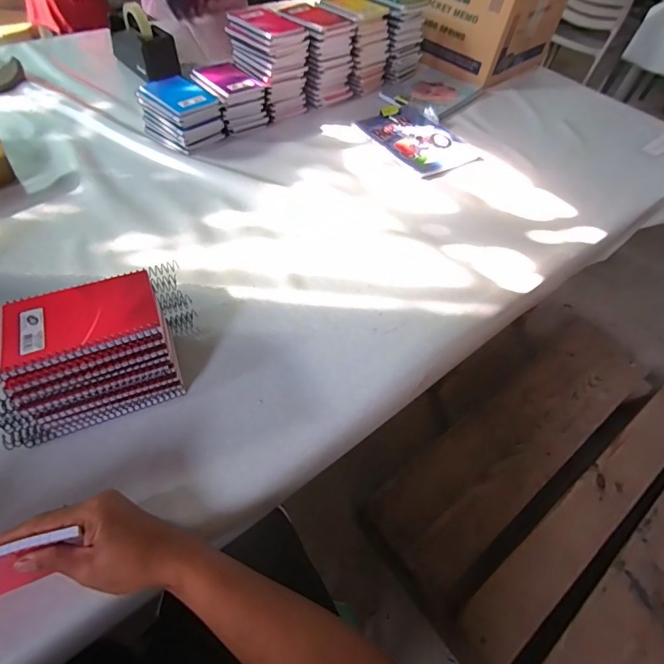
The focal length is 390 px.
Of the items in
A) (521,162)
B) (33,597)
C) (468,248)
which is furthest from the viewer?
(521,162)

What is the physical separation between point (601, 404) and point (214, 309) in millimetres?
1198

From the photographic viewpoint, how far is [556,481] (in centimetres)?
105.9

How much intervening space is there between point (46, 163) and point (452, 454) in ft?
3.67

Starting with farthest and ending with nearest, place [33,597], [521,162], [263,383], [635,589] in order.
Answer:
[635,589]
[521,162]
[263,383]
[33,597]

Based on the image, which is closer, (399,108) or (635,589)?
(399,108)

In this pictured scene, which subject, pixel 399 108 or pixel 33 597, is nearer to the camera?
pixel 33 597

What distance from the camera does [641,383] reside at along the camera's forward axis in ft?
4.18

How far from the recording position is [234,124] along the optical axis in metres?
0.74

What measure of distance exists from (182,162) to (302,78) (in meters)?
0.31

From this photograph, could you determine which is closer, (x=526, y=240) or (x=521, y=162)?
(x=526, y=240)

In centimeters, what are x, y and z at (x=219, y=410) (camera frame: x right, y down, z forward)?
(-12.4, 8.5, 42.5)

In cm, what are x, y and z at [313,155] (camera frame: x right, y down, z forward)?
(-3.7, -33.6, 73.0)

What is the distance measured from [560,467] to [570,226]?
0.71 meters

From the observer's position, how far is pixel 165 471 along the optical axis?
38.2 centimetres

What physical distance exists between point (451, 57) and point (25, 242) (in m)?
1.00

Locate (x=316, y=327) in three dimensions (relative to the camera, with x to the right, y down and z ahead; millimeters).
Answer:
(-21, -7, 498)

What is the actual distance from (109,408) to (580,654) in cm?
104.2

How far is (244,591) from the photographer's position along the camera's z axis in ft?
1.03

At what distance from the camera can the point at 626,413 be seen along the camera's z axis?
1.20m

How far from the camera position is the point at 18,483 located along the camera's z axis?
1.208ft

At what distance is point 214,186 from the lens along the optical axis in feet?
2.15

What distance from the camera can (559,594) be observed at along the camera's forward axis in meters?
0.92
